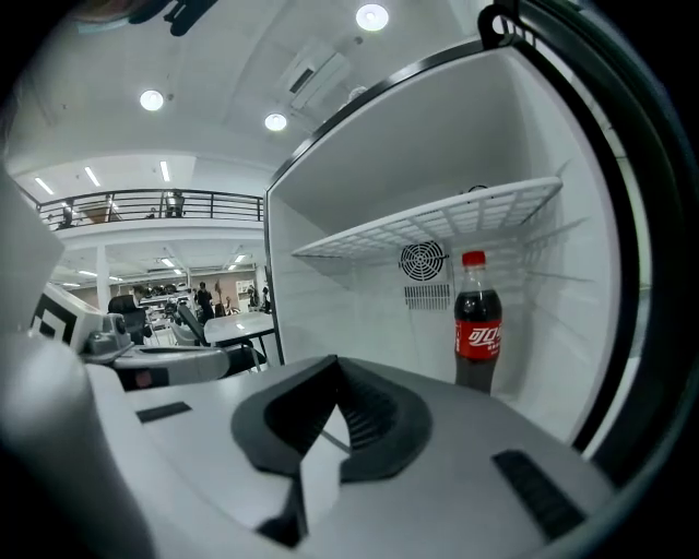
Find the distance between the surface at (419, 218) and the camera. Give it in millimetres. 159 mm
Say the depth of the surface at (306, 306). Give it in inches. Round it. 12 in
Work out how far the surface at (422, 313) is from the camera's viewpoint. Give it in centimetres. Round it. 31 cm
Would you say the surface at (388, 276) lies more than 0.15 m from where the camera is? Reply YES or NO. YES
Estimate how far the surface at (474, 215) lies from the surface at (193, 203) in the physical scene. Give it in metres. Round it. 5.05 m
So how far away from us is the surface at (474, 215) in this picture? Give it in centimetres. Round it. 15 cm
